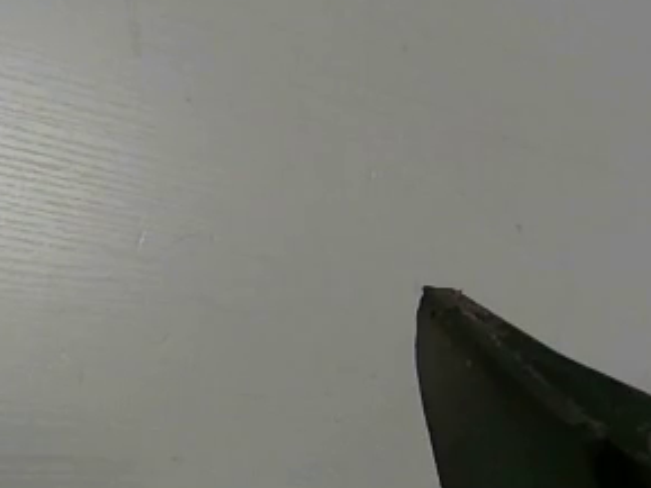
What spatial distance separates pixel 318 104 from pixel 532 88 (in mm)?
130

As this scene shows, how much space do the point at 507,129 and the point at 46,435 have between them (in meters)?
0.262

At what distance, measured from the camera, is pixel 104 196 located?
1.048ft

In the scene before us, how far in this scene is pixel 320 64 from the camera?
38.1 centimetres

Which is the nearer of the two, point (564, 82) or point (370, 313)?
point (370, 313)

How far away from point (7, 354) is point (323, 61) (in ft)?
0.594

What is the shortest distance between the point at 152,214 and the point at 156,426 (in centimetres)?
7.9

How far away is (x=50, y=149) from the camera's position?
30.9 cm

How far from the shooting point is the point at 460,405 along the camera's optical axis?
12.8 cm

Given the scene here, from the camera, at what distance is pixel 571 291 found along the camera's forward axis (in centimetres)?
45.6

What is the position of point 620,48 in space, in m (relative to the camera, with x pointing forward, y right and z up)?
(0.495, 0.156, 0.106)

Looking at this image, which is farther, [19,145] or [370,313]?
[370,313]

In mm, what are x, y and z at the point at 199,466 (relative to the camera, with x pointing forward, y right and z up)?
(333, -48, -84)

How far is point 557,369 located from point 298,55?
285 millimetres

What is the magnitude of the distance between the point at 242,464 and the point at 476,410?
0.236 m

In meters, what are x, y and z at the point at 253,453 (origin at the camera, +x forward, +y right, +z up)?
(0.347, -0.029, -0.081)

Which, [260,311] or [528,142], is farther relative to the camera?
[528,142]

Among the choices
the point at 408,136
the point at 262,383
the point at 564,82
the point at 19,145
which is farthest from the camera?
the point at 564,82

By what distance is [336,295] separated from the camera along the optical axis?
375mm

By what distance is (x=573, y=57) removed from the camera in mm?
472

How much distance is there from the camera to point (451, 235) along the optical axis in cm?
41.4

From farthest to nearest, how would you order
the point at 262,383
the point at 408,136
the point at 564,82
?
the point at 564,82 → the point at 408,136 → the point at 262,383

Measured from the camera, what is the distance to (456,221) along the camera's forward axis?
41.7 centimetres
